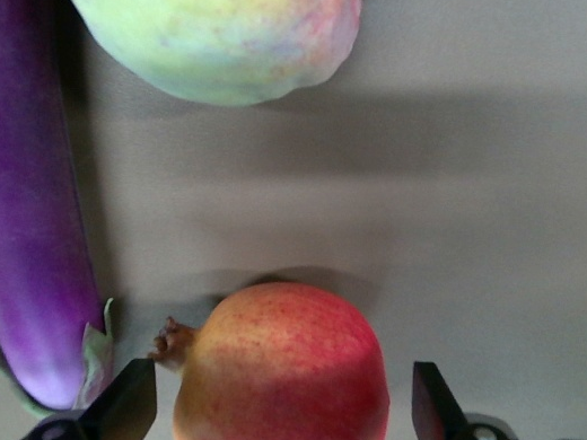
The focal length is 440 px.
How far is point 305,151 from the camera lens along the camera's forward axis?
162mm

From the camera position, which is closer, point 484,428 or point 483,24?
point 484,428

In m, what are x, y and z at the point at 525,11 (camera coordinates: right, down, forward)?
(0.079, -0.071, 0.142)

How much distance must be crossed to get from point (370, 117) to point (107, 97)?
9.3 centimetres

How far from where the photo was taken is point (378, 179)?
0.17 meters

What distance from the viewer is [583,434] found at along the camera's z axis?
22.0 centimetres

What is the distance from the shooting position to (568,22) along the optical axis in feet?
0.47

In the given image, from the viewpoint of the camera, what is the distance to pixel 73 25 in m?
0.15

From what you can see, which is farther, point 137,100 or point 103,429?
point 137,100

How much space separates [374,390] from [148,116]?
0.401ft

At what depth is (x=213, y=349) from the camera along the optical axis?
139 millimetres

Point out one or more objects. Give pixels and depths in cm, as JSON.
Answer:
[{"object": "peach", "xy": [206, 8], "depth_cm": 8.6}, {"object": "purple eggplant", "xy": [10, 190], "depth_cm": 13.4}, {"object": "red round fruit", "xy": [280, 392], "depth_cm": 13.0}]

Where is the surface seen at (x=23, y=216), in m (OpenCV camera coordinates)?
(-0.083, -0.001, 0.138)

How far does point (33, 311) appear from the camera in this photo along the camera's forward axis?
15.0 cm

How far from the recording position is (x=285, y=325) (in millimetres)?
139

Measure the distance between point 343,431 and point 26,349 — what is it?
111 millimetres

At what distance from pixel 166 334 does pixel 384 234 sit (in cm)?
9.0

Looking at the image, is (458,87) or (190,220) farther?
(190,220)
